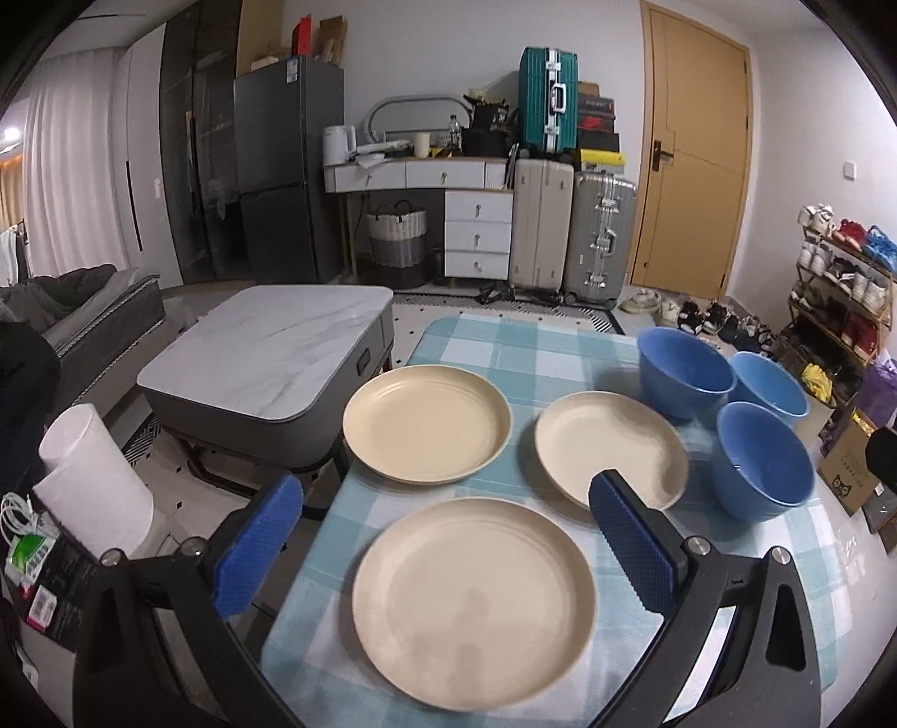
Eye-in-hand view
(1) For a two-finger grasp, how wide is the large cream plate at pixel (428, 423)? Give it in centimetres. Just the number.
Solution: 19.3
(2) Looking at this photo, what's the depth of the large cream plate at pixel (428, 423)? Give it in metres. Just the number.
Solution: 0.418
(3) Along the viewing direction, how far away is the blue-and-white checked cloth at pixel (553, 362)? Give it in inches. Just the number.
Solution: 21.1
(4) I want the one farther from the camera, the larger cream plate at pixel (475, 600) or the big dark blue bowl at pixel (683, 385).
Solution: big dark blue bowl
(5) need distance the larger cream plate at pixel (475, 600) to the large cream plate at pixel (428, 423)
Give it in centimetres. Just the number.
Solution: 22.5
